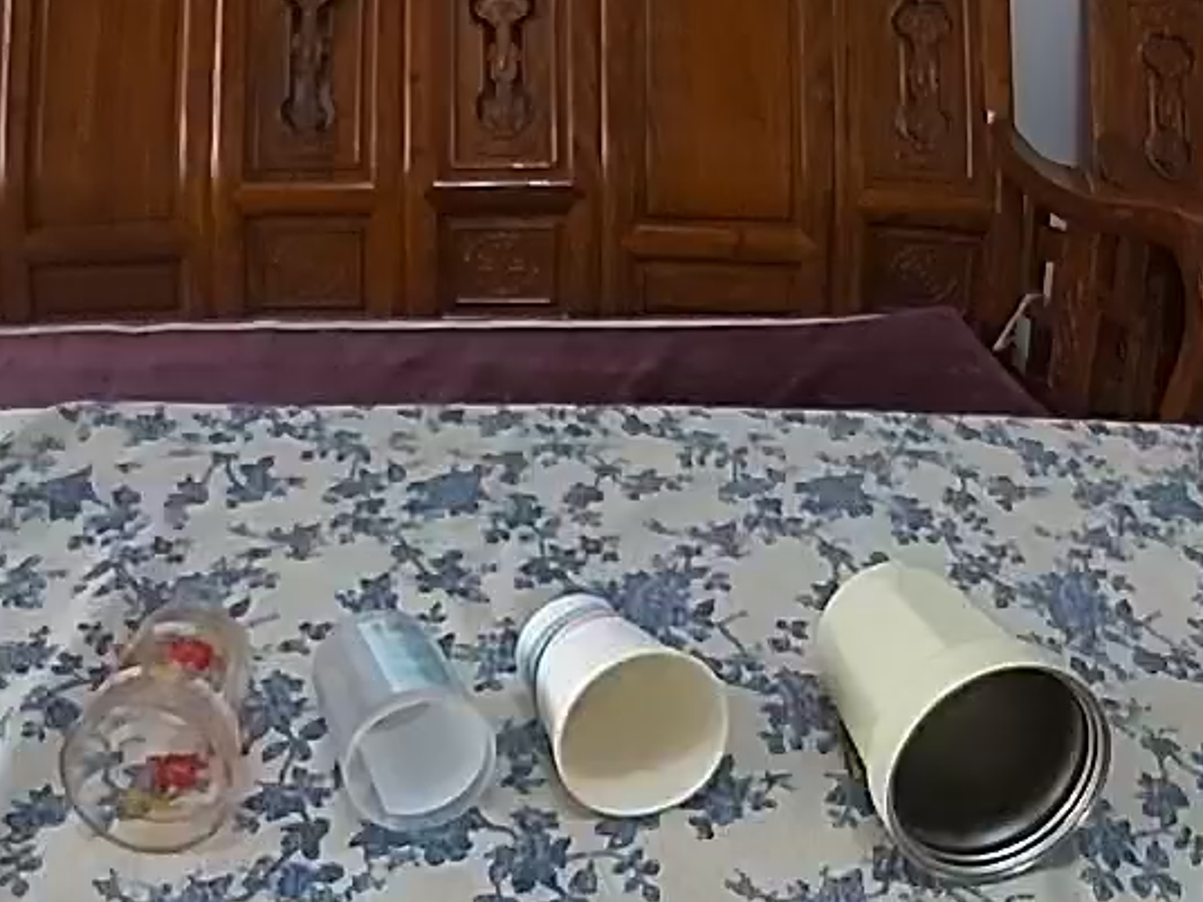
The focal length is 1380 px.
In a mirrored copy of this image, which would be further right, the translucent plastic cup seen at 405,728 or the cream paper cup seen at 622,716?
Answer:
the translucent plastic cup
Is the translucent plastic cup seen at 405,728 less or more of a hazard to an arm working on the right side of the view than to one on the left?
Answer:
less
